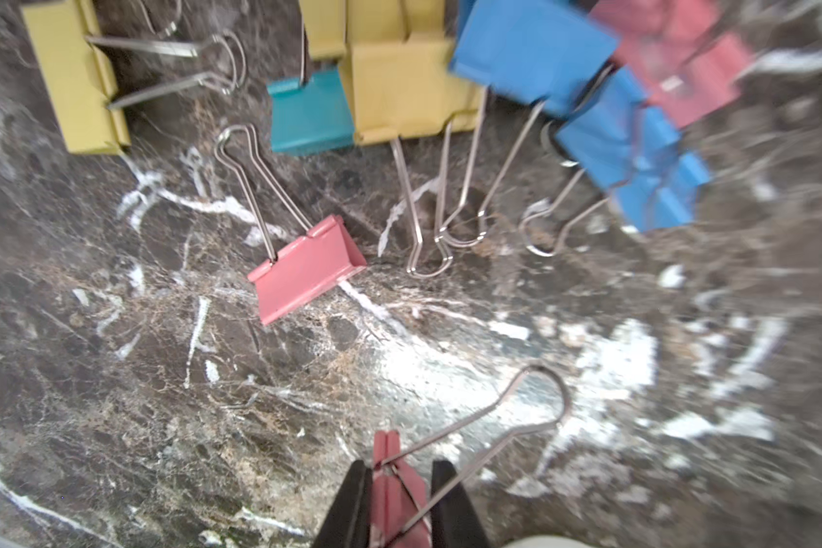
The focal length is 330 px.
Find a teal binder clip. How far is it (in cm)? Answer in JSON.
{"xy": [313, 125], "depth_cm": 12.5}
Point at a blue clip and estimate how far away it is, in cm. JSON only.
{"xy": [531, 50], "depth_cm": 10.3}
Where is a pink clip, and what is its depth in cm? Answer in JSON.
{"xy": [323, 259], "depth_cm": 14.1}
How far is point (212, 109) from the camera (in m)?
0.15
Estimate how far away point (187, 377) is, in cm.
18.6
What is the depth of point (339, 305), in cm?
16.1
